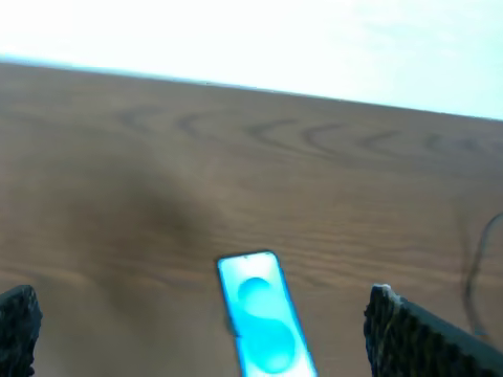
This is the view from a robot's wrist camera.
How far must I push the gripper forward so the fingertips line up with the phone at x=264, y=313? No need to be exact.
It's 20 centimeters.

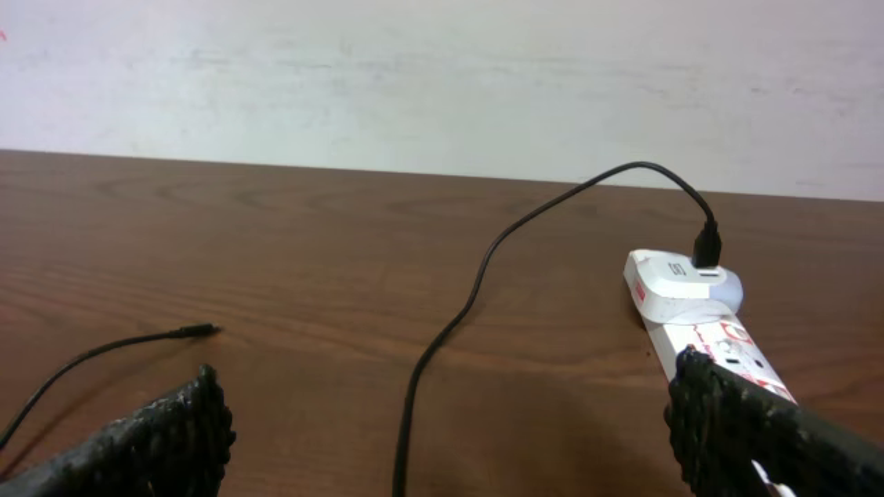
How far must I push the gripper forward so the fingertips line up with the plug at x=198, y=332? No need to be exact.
It's 22 centimeters.

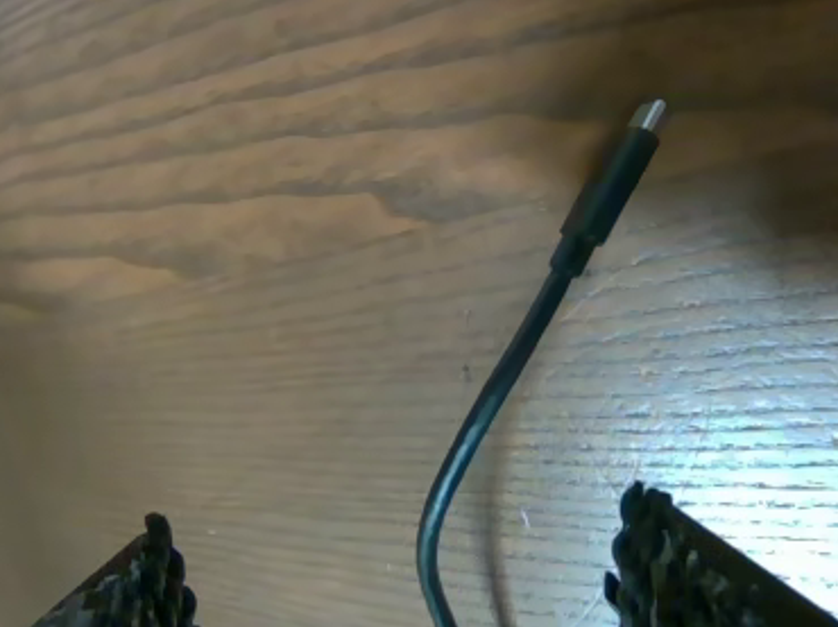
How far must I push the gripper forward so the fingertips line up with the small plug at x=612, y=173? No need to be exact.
It's 7 centimeters.

